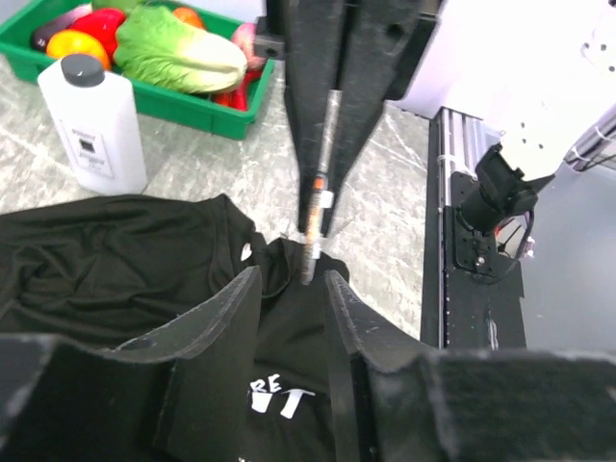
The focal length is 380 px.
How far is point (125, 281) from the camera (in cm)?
41.7
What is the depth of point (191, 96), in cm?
53.5
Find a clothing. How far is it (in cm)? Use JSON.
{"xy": [99, 269], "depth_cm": 41.4}
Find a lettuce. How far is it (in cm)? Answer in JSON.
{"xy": [164, 52], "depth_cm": 51.6}
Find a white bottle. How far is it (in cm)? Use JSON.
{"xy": [90, 100], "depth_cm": 35.6}
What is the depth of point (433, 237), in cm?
57.9
